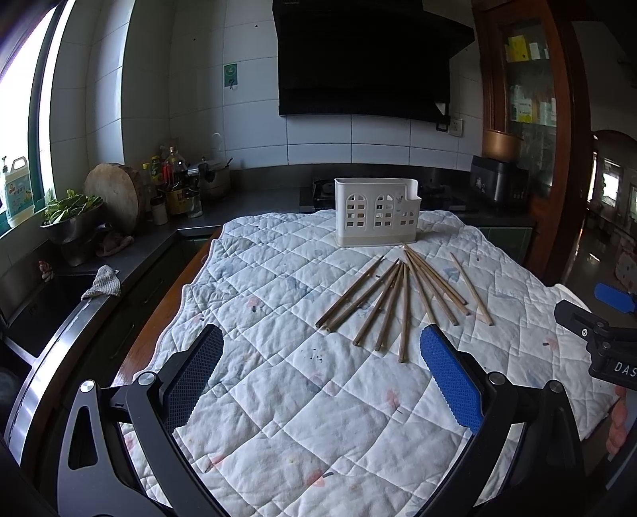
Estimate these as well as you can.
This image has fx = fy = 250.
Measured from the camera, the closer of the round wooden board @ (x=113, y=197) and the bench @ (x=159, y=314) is the bench.
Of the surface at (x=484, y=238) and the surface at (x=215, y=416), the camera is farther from the surface at (x=484, y=238).
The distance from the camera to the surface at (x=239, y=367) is 25.9 centimetres.
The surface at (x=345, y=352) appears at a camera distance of 27.8 centimetres.
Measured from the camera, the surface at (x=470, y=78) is 97.2 centimetres away.
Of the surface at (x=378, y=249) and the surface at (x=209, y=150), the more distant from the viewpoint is the surface at (x=209, y=150).
